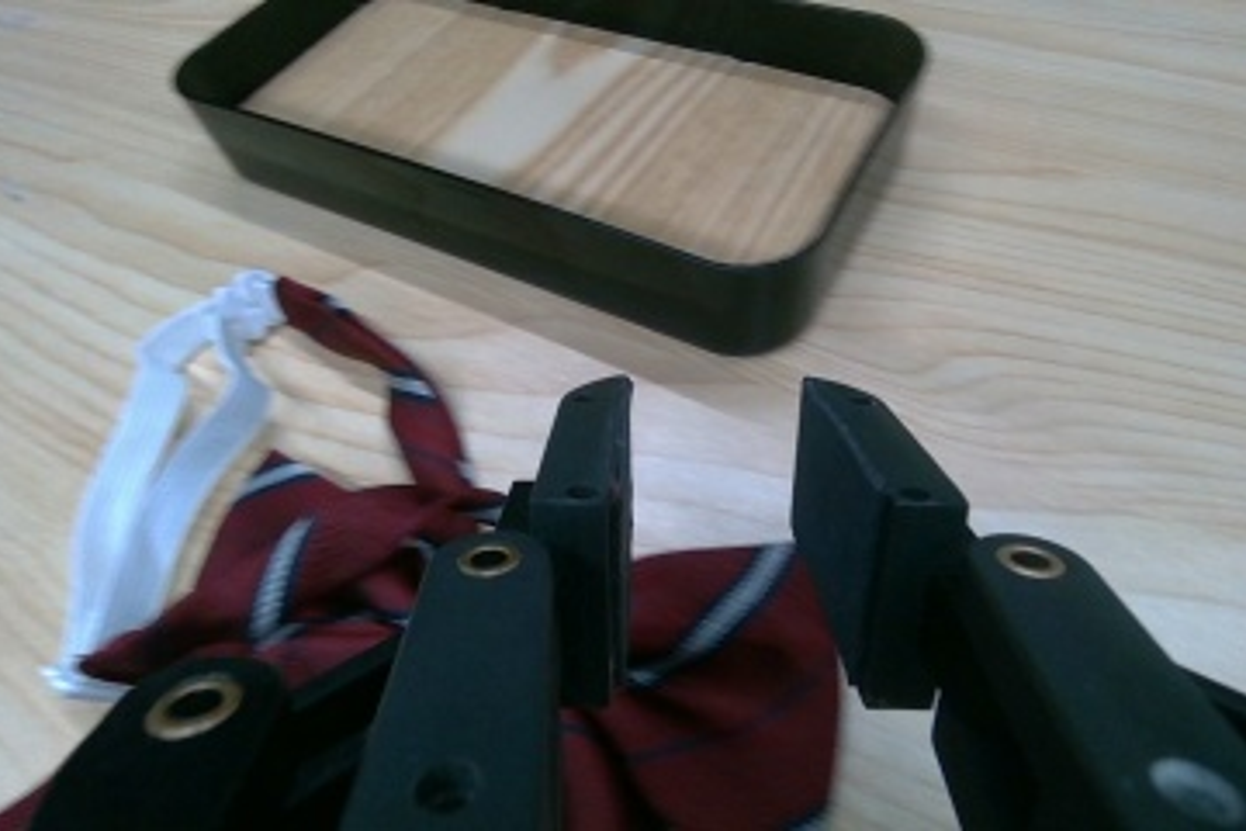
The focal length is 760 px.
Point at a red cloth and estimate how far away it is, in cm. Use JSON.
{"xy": [700, 753], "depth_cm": 11.7}
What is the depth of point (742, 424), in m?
0.17
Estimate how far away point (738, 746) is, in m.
0.13
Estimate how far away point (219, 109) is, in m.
0.21
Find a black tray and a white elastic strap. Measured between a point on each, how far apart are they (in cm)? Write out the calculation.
Black tray: at (728, 306), depth ≈ 16.1 cm
White elastic strap: at (150, 483), depth ≈ 17.4 cm
Gap in the image plane ≈ 13.9 cm
Depth gap = 17.4 - 16.1 = 1.3 cm
Distance = √(gap in the image plane² + depth gap²) = √(13.9² + 1.3²) = 14.0 cm
